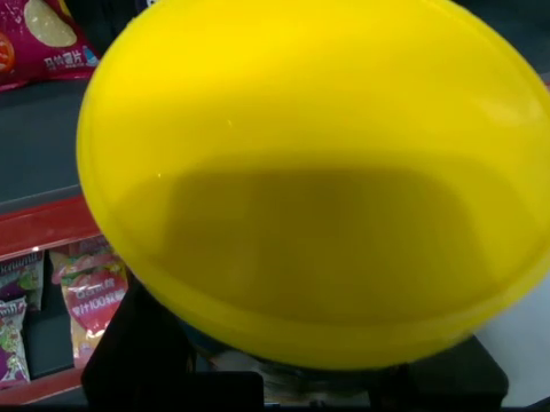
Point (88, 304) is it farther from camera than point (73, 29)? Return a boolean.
true

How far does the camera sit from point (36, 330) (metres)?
roughly 0.616 meters

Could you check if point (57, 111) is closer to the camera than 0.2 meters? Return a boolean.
false

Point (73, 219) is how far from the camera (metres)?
roughly 0.291 meters

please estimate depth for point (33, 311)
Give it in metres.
roughly 0.632 meters

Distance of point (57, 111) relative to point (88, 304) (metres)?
roughly 0.385 meters

